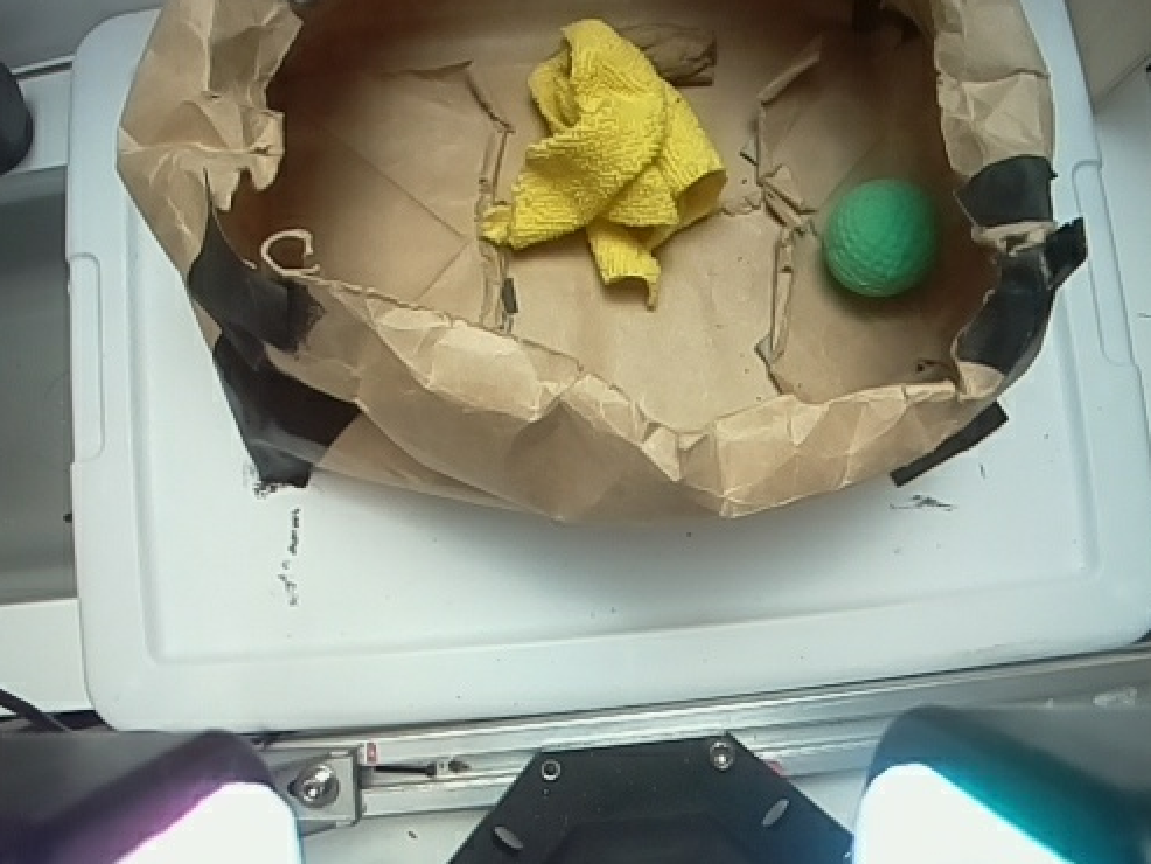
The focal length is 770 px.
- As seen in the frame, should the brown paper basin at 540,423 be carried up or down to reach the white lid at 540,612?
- down
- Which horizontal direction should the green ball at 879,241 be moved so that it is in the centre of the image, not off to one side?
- left
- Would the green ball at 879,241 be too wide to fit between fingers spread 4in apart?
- nope
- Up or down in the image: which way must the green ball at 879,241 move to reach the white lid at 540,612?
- down
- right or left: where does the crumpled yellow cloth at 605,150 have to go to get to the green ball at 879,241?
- right
